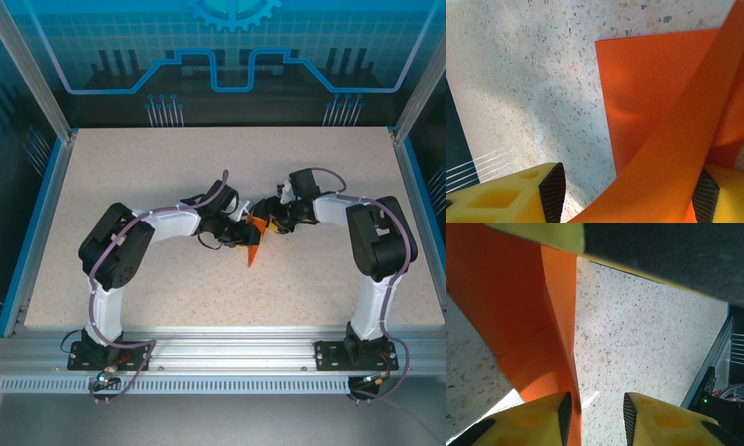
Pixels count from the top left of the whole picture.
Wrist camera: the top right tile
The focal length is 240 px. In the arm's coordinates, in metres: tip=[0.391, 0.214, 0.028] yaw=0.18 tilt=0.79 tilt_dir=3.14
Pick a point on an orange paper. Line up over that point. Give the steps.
Orange paper: at (685, 119)
Where the gripper would land: (628, 174)
Offset right in the picture: about 0.020 m
Offset up in the picture: about 0.029 m
Picture right, in the arm's axes = (cos(yaw), sin(yaw)) = (cos(0.18), sin(0.18)) = (0.984, 0.179)
Picture up, in the arm's axes = (-sin(yaw), cos(yaw)) = (-0.179, 0.984)
Move = offset right * picture right + offset up * picture up = 0.020 * (0.984, 0.179) + 0.029 * (-0.179, 0.984) = (0.014, 0.032) m
New position = tip + move = (0.391, 0.214) + (0.014, 0.032) = (0.405, 0.246) m
Length of the move = sqrt(0.014^2 + 0.032^2) = 0.035 m
Lined up before moving (within 0.02 m)? 0.035 >= 0.02, so no
